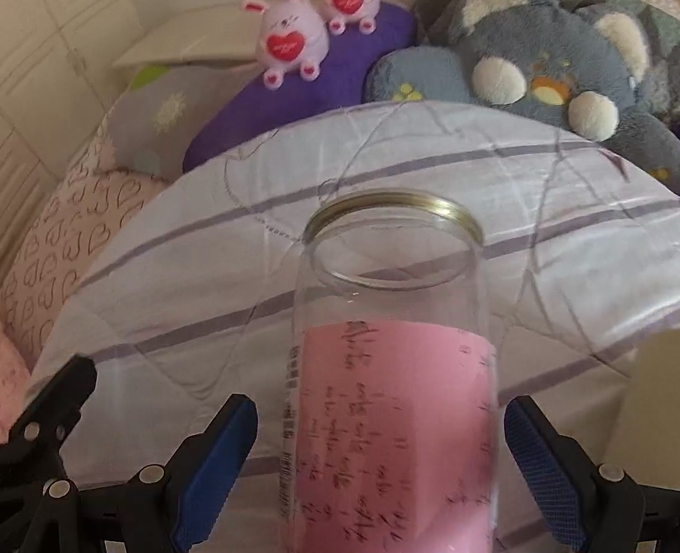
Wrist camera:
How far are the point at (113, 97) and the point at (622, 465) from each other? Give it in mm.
The distance is about 2002 mm.
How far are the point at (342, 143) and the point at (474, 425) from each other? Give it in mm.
The distance is about 176 mm.
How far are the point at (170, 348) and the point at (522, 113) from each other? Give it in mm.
The distance is about 624 mm.
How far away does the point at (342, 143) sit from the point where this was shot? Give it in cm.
20.8 cm from the camera.
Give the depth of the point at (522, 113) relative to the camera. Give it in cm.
Depth: 52.4 cm.
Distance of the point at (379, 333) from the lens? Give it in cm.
Roughly 8.9 cm.
